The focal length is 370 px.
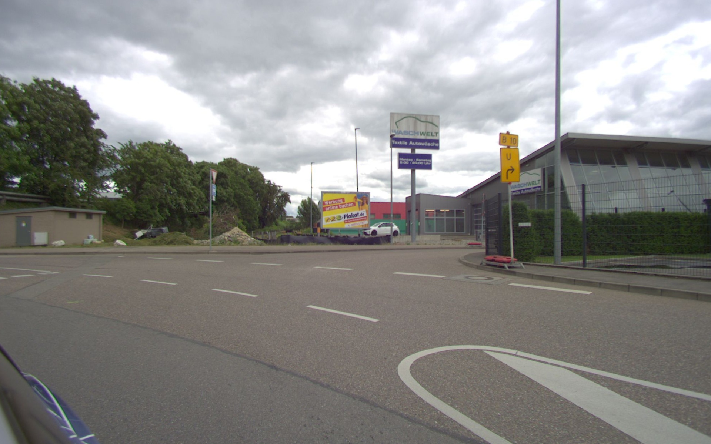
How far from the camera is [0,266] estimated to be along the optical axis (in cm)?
1400

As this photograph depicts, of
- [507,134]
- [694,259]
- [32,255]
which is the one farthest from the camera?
[32,255]

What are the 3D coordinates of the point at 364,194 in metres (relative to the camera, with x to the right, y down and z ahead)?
(1.14, -2.01, 28.65)

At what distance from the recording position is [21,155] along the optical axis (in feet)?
125

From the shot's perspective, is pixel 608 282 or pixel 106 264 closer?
pixel 608 282

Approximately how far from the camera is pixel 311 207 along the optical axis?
63.9m

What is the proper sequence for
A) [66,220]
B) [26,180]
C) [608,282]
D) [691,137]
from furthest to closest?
[26,180], [691,137], [66,220], [608,282]

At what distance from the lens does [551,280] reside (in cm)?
822

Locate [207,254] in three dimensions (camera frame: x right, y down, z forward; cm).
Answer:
(-719, 164, 1861)

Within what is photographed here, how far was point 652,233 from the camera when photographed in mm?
15764

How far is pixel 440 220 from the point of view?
56664 mm

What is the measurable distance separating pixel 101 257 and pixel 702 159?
169 ft

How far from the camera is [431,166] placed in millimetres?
28798

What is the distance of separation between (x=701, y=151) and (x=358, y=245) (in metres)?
36.2

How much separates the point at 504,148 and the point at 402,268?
166 inches

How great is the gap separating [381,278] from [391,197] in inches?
694

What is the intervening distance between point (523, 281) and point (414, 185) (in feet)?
68.8

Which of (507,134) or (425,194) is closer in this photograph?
(507,134)

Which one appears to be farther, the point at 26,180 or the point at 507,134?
the point at 26,180

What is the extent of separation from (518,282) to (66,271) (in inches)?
552

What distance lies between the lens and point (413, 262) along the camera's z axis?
12618 mm

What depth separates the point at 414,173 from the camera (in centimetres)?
2884

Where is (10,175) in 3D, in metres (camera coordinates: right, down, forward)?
(-34.41, -4.45, 37.41)
